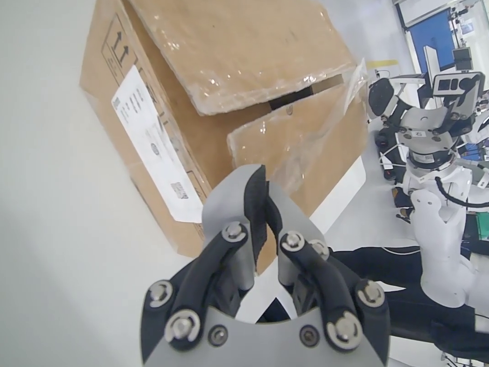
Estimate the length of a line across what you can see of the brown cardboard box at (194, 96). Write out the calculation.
Physical size ≈ 32.4 cm
Edges: (112, 142), (331, 23)
Size in pixels = √((331 − 112)² + (142 − 23)²) = 249 px
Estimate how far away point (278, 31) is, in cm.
21.6
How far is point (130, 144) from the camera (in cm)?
21.8
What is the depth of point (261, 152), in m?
0.15
